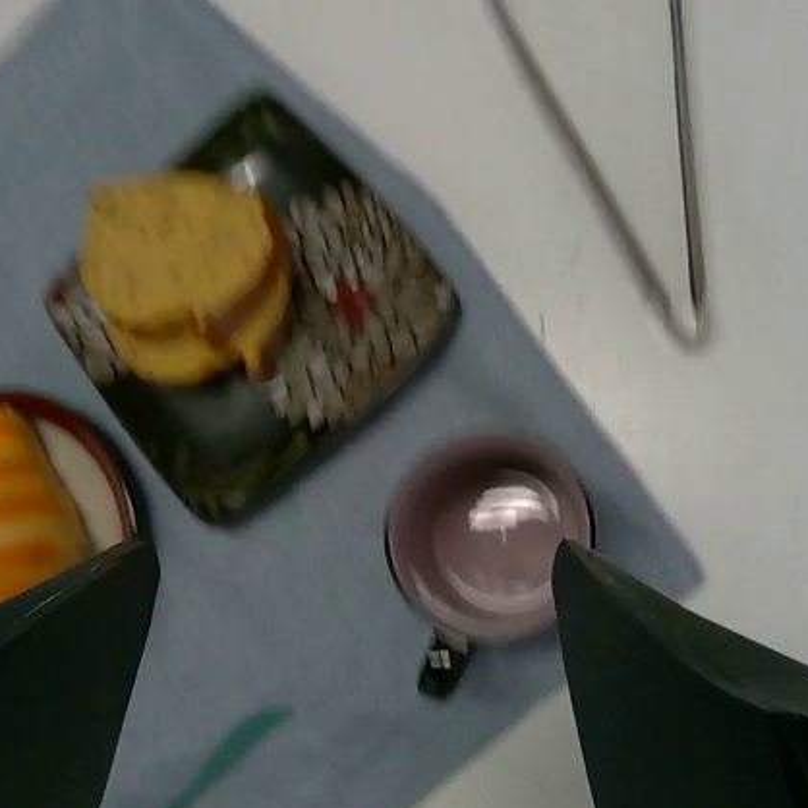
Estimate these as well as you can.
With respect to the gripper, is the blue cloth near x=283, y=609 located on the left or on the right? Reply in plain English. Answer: Left for the blue cloth.
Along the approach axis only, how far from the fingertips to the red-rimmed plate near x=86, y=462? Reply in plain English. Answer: Around 21.5 cm forward.
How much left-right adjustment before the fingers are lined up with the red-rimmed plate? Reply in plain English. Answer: 17.8 cm to the left.
